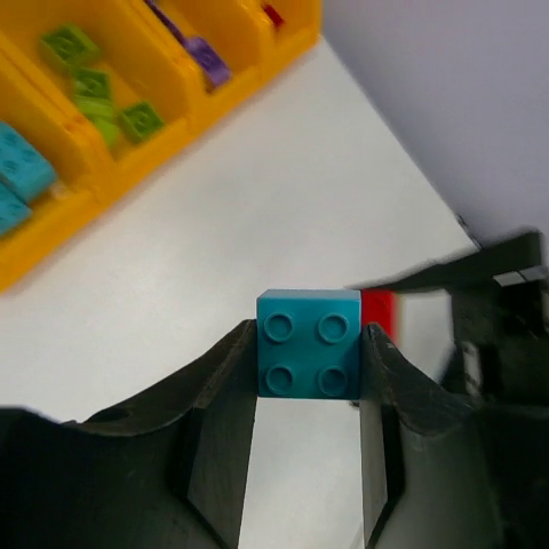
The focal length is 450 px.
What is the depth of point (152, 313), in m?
0.419
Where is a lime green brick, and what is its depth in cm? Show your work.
Position in the image: (68, 48)
Endpoints: (45, 61), (88, 37)
Apparent size = √((88 - 45)² + (61 - 37)²) = 49 px
True size ≈ 4.5 cm
Distance from the camera = focal length · true size / apparent size = 450 · 4.5 / 49 = 41.3 cm
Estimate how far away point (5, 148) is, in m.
0.338
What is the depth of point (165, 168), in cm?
45.6
